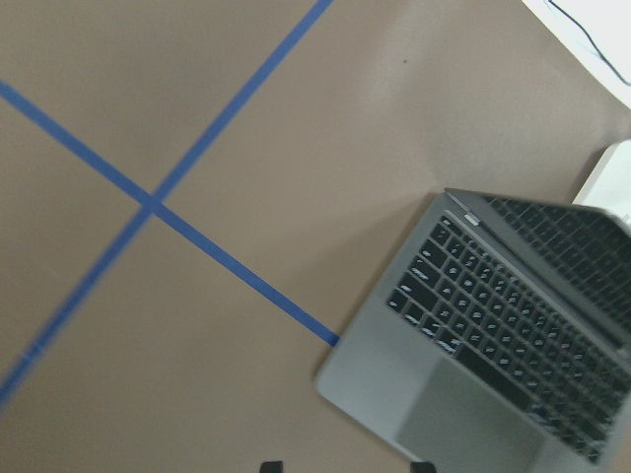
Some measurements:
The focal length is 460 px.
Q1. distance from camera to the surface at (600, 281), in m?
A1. 0.400 m

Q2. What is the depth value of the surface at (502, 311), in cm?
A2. 43.4 cm

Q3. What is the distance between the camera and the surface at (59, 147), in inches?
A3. 13.4 in

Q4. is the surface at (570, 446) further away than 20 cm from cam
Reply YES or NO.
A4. YES

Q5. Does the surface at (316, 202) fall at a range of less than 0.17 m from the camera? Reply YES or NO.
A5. NO

